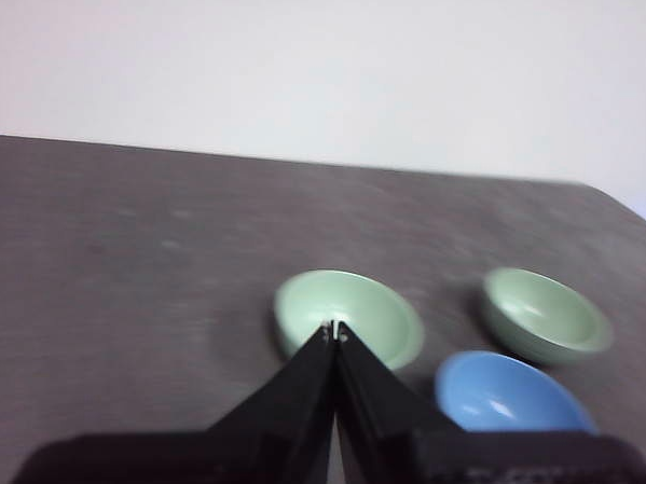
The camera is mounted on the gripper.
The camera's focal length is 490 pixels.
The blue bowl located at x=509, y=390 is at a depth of 0.475 meters.
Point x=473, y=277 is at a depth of 0.693 meters.
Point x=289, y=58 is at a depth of 0.774 meters.
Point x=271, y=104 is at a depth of 0.808 meters.
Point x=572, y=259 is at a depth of 0.815 meters.
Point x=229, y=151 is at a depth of 0.834 meters.
